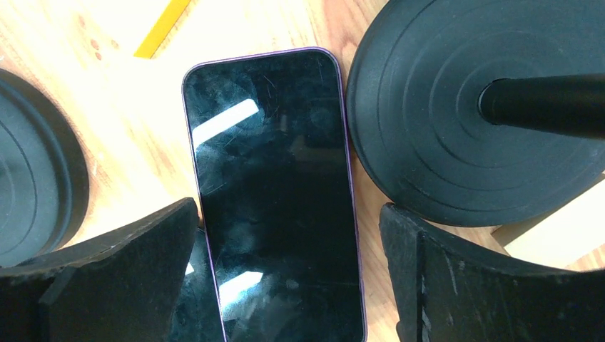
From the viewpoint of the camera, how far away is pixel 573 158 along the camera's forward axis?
119mm

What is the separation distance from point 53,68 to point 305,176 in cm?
13.7

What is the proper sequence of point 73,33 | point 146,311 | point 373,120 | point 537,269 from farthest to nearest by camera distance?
point 73,33 > point 373,120 > point 146,311 > point 537,269

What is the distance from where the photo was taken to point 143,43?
0.133 m

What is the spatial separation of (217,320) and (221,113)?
4.47 inches

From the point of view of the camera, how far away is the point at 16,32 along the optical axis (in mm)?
149

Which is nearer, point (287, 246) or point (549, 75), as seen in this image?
point (549, 75)

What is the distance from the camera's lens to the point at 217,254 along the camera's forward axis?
6.01 inches

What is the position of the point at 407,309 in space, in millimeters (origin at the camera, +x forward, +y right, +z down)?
(108, 38, 50)

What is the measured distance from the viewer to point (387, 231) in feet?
0.437

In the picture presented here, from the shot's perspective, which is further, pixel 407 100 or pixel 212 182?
pixel 212 182

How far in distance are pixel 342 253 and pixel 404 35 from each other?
9.9 centimetres

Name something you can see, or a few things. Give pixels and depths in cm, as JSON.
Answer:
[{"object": "wooden table", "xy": [113, 85], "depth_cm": 15.0}, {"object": "pole", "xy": [542, 107], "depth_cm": 8.4}]

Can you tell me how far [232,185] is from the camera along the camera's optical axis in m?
0.145

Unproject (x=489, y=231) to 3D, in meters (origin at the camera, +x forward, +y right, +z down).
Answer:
(0.148, 0.092, 0.030)

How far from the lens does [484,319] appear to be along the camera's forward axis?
0.062 m

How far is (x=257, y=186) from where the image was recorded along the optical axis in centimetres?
14.4

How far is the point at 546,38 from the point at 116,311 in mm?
167
